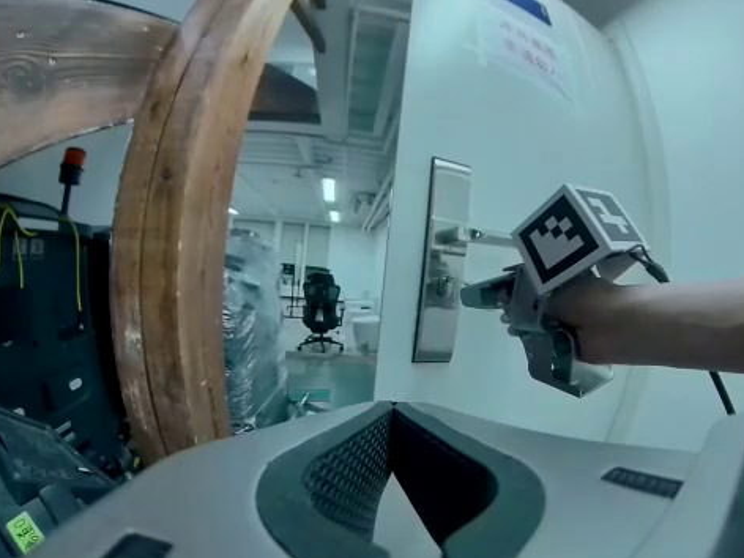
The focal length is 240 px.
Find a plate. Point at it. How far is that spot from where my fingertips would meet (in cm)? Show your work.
Where the fingertips would meet: at (405, 398), depth ≈ 11.0 cm
Plate: at (445, 257), depth ≈ 35.8 cm
Ahead = object depth - fingertip depth = 35.8 - 11.0 = 24.8 cm
Right of the fingertips ≈ 7.8 cm
Down from the fingertips ≈ -10.1 cm
Straight-line distance = √(ahead² + right² + down²) = √(24.8² + 7.8² + (-10.1)²) = 27.9 cm
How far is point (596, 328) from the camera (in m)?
0.15
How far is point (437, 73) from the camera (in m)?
0.33
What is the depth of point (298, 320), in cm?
359.8
